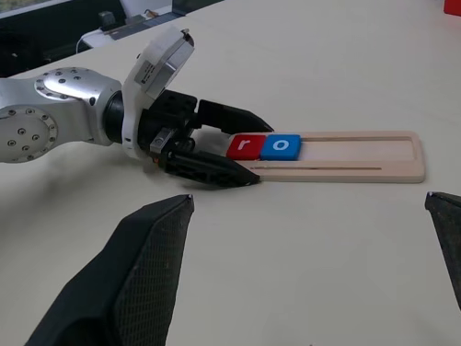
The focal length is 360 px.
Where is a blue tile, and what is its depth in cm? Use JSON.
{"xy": [282, 148], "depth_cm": 31.5}
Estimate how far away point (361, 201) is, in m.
0.273
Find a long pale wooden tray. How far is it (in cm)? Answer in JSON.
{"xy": [375, 155], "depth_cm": 30.5}
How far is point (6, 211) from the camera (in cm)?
32.8
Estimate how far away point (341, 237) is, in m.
0.249
